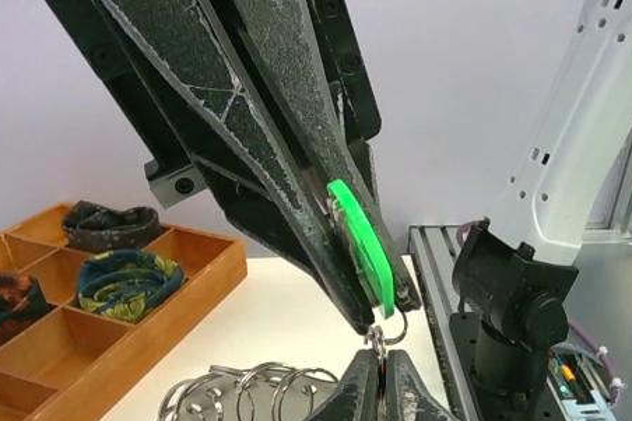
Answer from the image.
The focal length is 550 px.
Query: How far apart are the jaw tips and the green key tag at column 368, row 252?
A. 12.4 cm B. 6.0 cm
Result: B
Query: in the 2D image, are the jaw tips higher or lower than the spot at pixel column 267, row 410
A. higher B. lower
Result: A
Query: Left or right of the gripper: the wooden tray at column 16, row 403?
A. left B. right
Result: A
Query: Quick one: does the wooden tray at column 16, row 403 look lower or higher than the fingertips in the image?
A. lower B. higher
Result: A
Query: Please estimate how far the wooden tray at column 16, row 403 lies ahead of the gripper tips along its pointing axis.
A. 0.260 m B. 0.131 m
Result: B
